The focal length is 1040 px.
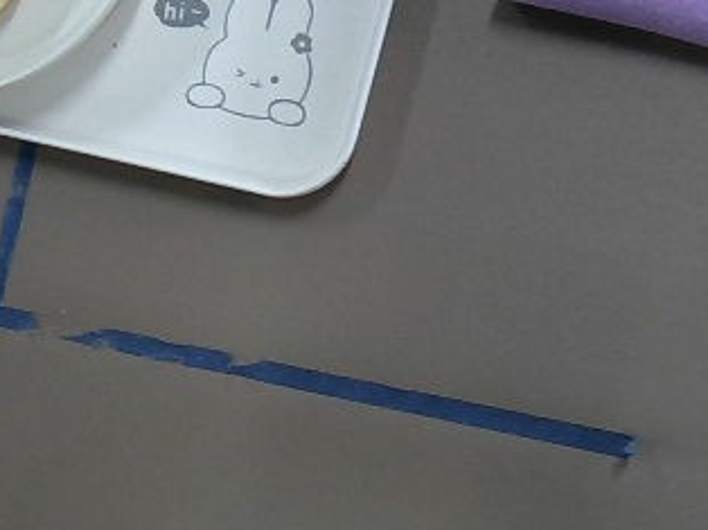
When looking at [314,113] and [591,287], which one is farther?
[314,113]

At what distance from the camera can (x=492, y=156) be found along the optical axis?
1.521 ft

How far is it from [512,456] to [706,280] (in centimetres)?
11.0

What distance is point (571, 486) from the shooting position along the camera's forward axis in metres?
0.43

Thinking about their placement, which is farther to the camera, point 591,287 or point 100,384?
point 100,384

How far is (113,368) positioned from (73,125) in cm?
12.0

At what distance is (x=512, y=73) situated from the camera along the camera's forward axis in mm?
468

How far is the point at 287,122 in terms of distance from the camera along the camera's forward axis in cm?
48.7

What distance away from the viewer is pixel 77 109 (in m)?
0.51

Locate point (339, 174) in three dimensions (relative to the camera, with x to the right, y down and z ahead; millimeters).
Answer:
(-7, -41, 479)

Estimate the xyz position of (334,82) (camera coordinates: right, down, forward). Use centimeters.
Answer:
(-0.9, -8.4, 48.5)

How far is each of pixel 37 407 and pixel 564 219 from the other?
0.26 m

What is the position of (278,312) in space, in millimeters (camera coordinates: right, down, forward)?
(-34, 22, 474)

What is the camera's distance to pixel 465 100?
47.1 cm

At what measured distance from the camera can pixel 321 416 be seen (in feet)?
1.51

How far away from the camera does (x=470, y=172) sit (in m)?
0.47

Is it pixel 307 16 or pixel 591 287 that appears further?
pixel 307 16

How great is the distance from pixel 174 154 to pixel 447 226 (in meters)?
0.14

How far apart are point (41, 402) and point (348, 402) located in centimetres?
14.9

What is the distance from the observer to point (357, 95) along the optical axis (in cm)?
48.0

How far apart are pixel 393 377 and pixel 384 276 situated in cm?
4.6
